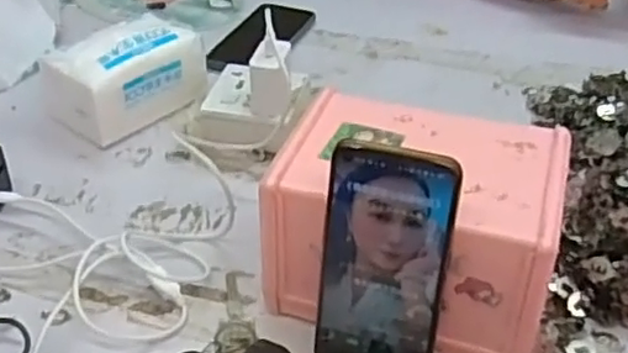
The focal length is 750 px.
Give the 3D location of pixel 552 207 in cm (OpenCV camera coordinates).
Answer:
(14.1, 1.8, 46.4)

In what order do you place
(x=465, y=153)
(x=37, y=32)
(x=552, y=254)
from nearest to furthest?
(x=552, y=254), (x=465, y=153), (x=37, y=32)

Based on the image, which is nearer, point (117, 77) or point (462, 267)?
point (462, 267)

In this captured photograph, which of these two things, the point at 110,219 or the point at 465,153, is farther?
the point at 110,219

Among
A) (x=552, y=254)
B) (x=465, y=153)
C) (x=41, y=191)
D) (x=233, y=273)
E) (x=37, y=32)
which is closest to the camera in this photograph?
(x=552, y=254)

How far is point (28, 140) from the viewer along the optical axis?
28.53 inches

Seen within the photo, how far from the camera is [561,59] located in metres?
0.867

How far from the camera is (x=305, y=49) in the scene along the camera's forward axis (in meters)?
0.871

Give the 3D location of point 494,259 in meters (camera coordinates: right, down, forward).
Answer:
(0.106, 0.049, 0.459)

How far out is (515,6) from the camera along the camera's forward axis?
0.955 meters

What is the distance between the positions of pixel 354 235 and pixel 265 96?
273 millimetres

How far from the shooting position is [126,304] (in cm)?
55.6

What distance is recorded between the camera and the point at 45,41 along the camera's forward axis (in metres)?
0.840

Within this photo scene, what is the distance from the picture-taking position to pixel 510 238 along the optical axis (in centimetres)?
44.9

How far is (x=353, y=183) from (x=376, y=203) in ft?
0.060

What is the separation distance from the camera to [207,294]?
56.4 cm

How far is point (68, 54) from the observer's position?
70.4cm

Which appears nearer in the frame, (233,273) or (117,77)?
(233,273)

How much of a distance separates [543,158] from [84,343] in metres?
0.336

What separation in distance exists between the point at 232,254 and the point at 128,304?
9.2 cm

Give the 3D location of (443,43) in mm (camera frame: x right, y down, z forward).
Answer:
(150, -155, 887)

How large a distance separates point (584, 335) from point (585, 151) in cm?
15.8

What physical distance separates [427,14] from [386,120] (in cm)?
44.7
